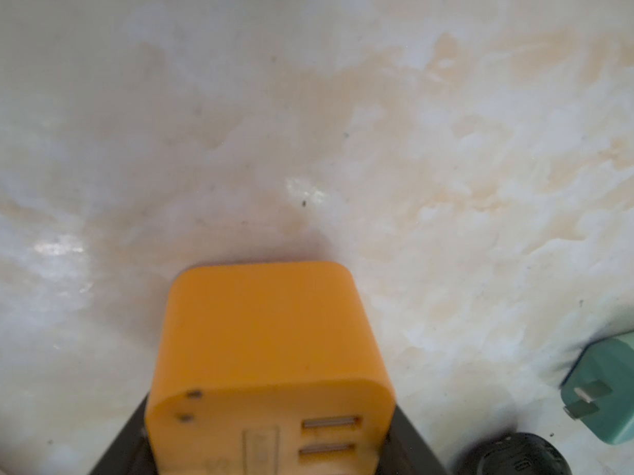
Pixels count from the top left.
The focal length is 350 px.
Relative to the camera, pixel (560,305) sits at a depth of 16.3 cm.
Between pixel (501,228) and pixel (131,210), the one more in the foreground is pixel (131,210).
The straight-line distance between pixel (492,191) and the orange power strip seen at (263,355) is 8.3 cm.
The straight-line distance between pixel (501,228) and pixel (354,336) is 7.3 cm.
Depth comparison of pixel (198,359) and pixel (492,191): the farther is pixel (492,191).
